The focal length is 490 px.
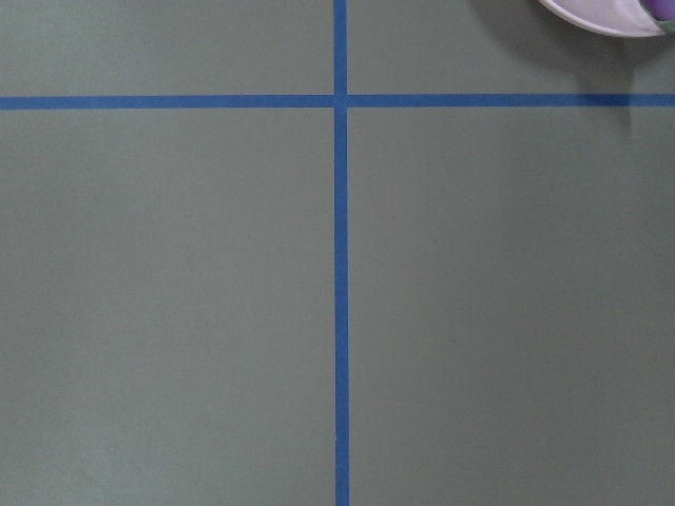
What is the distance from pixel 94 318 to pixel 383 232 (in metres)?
0.229

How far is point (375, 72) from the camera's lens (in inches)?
14.82

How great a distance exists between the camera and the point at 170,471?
36.9 centimetres

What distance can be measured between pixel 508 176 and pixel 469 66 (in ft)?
0.294

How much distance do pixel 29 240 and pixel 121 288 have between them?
0.265ft

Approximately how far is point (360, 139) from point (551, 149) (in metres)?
0.146

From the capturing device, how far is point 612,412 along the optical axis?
1.205ft

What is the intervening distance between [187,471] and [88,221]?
0.670 ft

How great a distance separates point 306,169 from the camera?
374mm

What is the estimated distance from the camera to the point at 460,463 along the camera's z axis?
1.205ft

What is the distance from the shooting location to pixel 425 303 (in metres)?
0.371

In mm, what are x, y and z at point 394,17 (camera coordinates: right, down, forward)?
(44, -184, 378)

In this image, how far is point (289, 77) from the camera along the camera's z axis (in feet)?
1.235

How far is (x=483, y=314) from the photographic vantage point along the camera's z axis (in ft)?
1.215

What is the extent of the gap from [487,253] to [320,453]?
197 millimetres

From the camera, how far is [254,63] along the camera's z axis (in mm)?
377

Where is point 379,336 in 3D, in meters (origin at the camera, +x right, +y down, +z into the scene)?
(0.032, 0.062, 0.370)

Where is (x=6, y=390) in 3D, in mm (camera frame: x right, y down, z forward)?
(-252, 103, 371)
